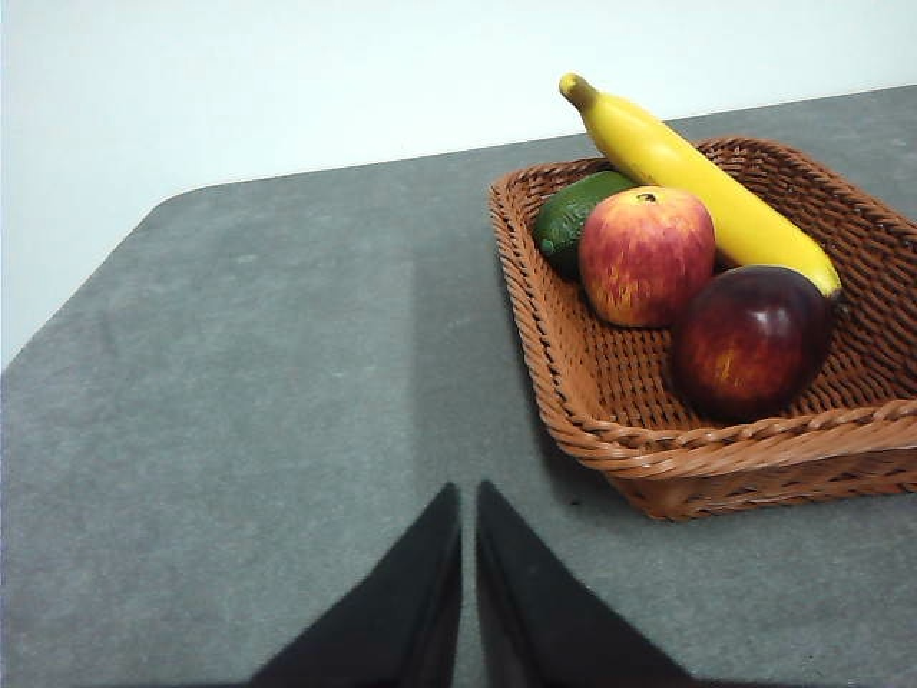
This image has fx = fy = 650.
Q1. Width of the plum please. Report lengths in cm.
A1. ~6.9 cm

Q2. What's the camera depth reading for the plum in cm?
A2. ~25.3 cm

